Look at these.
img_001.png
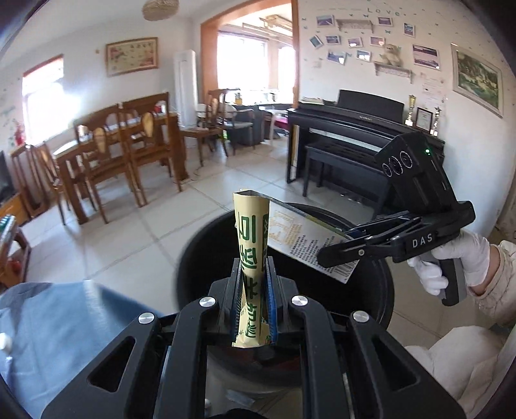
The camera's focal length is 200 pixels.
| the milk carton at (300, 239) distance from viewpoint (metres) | 0.18 |
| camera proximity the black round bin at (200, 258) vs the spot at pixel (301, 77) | black round bin at (200, 258) |
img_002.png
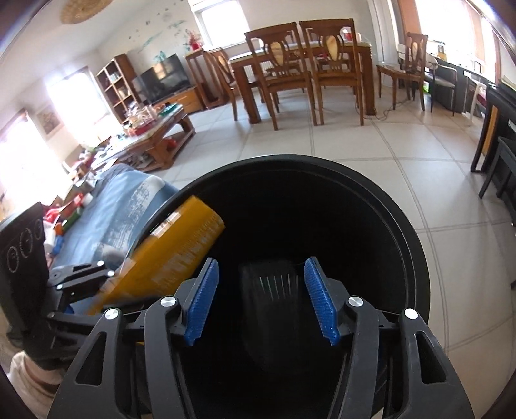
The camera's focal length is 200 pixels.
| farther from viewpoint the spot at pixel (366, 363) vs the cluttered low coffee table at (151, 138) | cluttered low coffee table at (151, 138) |
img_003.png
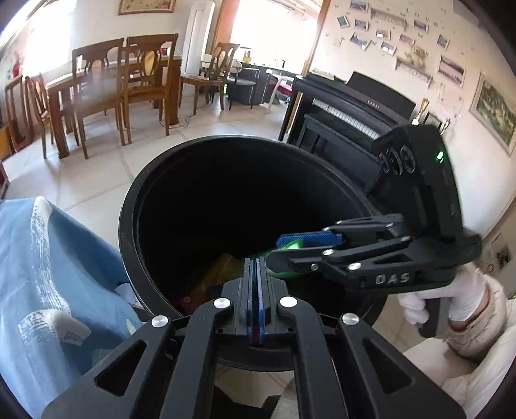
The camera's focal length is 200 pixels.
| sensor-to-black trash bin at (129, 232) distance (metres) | 0.12 |
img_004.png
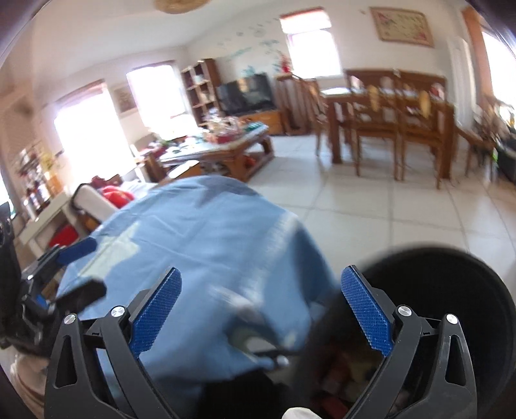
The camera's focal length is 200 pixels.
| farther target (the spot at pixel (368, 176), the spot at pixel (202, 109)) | spot at pixel (202, 109) |
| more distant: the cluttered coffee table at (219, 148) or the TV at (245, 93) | TV |
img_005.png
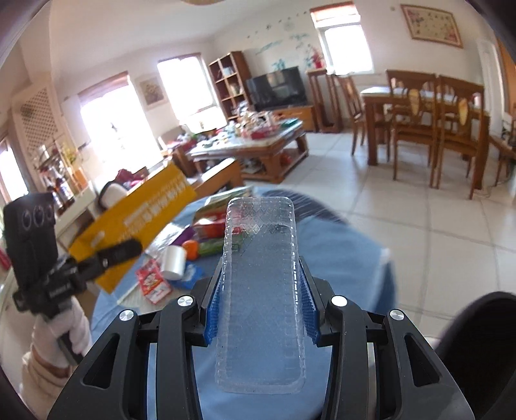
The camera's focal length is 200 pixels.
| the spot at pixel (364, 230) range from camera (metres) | 1.23 |
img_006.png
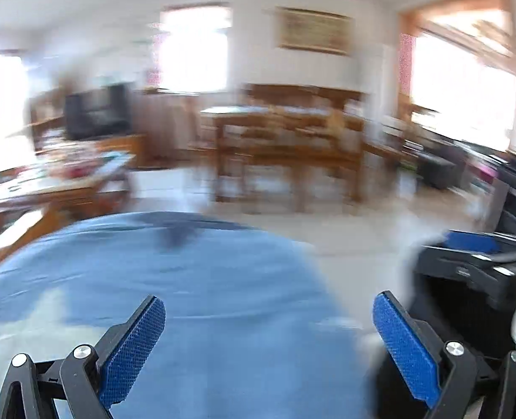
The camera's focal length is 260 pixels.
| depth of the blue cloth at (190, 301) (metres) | 0.26 |
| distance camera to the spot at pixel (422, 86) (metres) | 3.15 |
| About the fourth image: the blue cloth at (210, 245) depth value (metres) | 0.28 |
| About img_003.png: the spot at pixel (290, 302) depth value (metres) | 0.08 |
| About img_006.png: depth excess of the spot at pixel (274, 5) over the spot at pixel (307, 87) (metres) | 1.25 |
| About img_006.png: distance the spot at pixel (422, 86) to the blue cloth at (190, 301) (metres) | 4.41 |
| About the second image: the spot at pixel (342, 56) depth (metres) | 1.15 |
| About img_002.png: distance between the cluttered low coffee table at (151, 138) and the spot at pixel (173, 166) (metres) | 0.41 |
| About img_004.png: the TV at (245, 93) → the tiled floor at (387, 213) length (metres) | 3.38 |
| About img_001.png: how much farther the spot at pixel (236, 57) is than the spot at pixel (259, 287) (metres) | 3.12 |
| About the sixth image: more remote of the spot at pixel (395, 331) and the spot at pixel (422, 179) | spot at pixel (422, 179) |
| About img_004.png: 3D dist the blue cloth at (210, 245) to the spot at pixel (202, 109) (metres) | 4.71 |
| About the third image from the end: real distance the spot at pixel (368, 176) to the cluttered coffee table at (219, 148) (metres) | 1.51 |
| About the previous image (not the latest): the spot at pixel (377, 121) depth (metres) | 1.65 |
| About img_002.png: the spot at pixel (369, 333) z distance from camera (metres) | 0.05 |
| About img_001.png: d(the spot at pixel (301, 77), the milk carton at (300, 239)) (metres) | 2.29 |
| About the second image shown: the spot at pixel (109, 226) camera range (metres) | 0.26 |
